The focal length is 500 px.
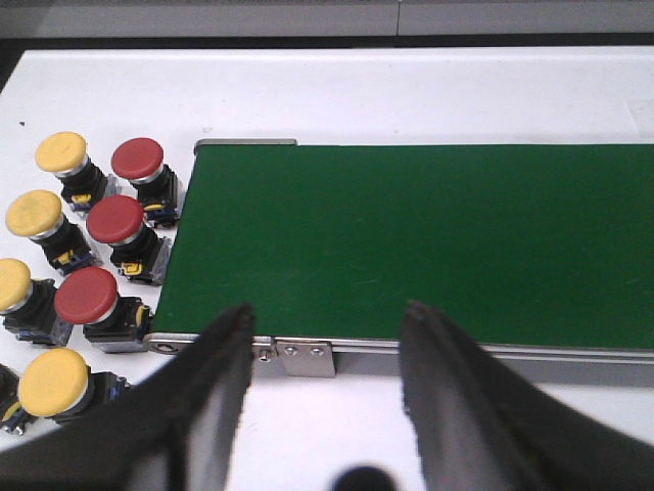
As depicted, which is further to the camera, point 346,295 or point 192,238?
point 192,238

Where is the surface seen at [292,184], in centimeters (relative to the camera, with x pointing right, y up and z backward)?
(-2.5, 2.7, -35.5)

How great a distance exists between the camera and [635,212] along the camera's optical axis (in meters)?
0.325

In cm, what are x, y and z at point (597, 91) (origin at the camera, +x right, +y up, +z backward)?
(25.3, 12.3, -47.5)

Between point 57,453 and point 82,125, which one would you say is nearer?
point 57,453

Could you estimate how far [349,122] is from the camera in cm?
47.4

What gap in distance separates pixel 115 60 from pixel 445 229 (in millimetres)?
415

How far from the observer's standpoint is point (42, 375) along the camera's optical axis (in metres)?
0.288

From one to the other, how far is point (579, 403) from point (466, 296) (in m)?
0.115

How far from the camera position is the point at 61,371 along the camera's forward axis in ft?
0.946

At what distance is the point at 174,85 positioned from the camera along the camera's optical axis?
51.7 centimetres

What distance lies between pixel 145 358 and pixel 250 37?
352 mm

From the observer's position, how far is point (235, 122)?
48.3 centimetres

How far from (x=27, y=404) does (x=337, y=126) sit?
12.74 inches

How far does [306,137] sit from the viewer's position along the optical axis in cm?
46.7

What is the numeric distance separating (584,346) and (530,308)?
33mm

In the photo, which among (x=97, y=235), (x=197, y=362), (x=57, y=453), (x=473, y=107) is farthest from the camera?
(x=473, y=107)

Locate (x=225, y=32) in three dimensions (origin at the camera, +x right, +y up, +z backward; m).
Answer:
(-0.110, 0.203, -0.539)

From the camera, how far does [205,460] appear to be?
0.084 meters

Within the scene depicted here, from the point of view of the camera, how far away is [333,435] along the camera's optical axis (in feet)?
1.083

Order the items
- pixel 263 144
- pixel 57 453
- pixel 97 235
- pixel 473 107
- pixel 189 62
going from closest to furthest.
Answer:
pixel 57 453
pixel 97 235
pixel 263 144
pixel 473 107
pixel 189 62

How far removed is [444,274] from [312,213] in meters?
0.096

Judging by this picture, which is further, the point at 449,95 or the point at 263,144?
the point at 449,95
